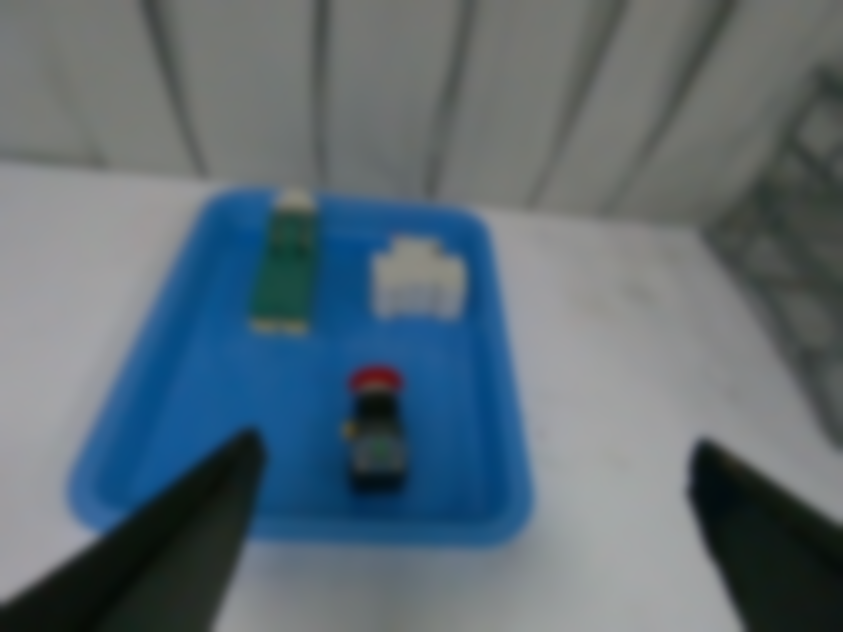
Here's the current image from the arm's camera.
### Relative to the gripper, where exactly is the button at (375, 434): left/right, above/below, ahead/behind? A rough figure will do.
35 mm to the left, 139 mm down and 155 mm forward.

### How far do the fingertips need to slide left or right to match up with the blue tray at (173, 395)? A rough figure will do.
176 mm to the left.

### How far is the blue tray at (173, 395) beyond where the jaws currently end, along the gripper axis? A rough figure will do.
About 205 mm.

